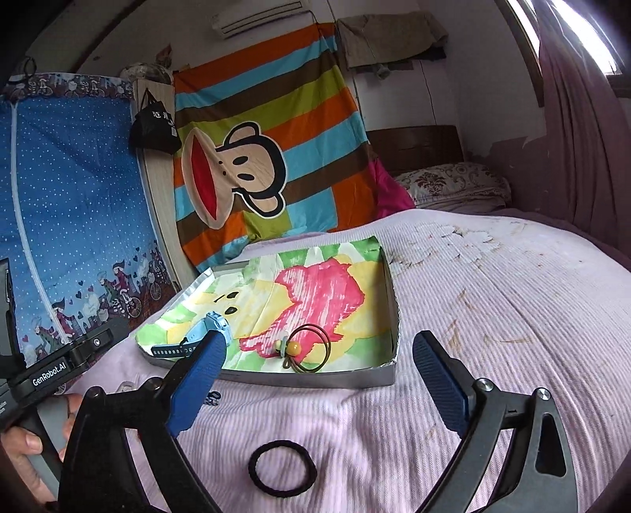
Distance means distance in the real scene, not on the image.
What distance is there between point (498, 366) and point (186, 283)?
1.549m

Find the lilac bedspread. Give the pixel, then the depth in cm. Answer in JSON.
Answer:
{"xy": [493, 315], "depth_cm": 19.7}

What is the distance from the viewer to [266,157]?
4.617 ft

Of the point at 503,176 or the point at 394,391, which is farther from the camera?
the point at 503,176

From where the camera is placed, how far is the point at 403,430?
14.4 cm

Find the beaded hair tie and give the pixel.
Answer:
(311, 347)

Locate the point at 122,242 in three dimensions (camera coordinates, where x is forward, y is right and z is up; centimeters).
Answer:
(83.1, -88.0, 11.0)

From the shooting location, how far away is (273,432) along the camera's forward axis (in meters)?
0.171

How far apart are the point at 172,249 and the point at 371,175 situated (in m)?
1.232

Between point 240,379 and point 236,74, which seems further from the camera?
point 236,74

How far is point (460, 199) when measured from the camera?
968 mm

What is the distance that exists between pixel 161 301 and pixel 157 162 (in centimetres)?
81.9

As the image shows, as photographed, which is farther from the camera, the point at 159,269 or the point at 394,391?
the point at 159,269

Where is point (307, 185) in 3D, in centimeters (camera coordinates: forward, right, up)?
(140.5, -5.9, 48.6)

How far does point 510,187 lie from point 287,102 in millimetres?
1453

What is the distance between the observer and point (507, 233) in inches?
12.12

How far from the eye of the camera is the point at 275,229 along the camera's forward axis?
4.420 feet

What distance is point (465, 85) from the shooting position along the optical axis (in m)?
1.007

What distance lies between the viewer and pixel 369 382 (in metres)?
0.196
